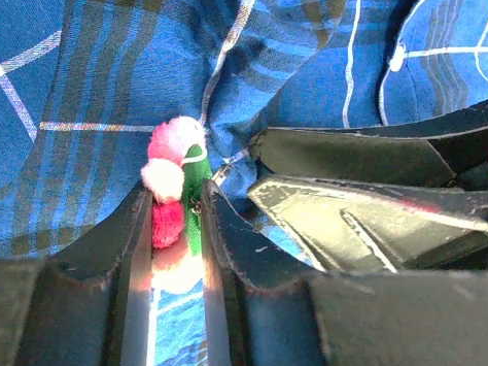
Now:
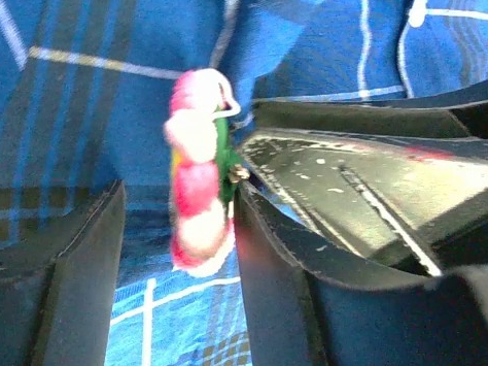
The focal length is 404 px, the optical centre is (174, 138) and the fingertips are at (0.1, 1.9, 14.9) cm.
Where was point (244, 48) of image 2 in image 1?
[223, 104]
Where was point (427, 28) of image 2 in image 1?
[406, 70]
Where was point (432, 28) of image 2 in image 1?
[410, 70]
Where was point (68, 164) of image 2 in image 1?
[75, 210]
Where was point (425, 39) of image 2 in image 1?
[403, 82]
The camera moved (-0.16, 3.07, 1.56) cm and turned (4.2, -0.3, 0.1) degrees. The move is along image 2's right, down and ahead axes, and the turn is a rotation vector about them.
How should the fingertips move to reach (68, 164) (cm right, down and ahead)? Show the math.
Same point in image 1: (75, 210)
Lens distortion: small
Corrected for the turn = (75, 210) rotated by (-4.2, 0.3, -0.1) degrees = (76, 241)
Disparity in y = 241 − 164 = 77 px
Pixels from centre = 241 − 138 = 103 px
Depth = (focal length × move down − pixels from centre × move ahead) / disparity = (404 × 3.07 − 103 × 1.56) / 77 = (1240.28 − 160.68) / 77 = 1079.6 / 77 = 14.0 cm
Right of the camera = (x − centre x) × depth / focal length = (68 − 174) × 14.0 / 404 = -3.7 cm
Down from the camera = (y − centre y) × depth / focal length = (164 − 138) × 14.0 / 404 = 0.9 cm
From the fingertips = (right, down, depth) − fingertips = (-3.7, 0.9, 14.0) − (0.1, 1.9, 14.9) = (-3.8, -1.0, -0.9) cm
Is that point where the fingertips would close? maybe
